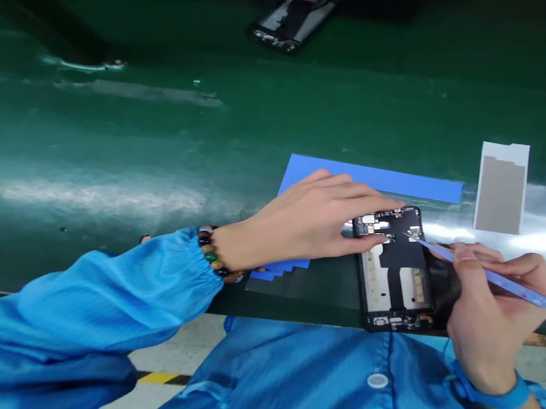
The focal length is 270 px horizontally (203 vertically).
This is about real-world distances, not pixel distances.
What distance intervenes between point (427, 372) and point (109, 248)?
37.2cm

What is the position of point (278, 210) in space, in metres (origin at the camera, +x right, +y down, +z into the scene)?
(0.006, 0.007, 0.236)

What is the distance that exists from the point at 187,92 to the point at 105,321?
315mm

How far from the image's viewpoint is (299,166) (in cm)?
30.5

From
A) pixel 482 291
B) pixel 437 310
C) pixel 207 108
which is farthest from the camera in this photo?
pixel 207 108

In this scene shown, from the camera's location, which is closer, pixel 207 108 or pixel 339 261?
pixel 339 261

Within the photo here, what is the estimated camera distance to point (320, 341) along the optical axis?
296 mm

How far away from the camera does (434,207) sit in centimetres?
27.0

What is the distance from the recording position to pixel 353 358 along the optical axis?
26.8cm

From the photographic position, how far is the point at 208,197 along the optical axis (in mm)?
314

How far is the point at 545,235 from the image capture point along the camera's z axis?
9.71 inches

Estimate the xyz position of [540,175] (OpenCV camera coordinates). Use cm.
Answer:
(31.1, -4.6, 25.8)

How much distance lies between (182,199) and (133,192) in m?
0.06

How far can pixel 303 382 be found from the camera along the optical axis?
23.6 centimetres

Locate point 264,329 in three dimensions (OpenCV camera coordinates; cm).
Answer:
(-1.0, 24.4, 40.0)

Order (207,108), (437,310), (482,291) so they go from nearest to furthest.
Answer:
(482,291)
(437,310)
(207,108)

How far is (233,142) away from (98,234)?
0.645ft

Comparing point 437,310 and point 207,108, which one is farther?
point 207,108

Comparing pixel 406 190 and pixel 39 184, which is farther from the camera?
pixel 39 184

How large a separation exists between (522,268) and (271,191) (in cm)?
25.1

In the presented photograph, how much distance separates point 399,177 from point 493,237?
13.7 cm

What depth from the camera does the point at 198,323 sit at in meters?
1.05

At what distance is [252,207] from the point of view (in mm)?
307
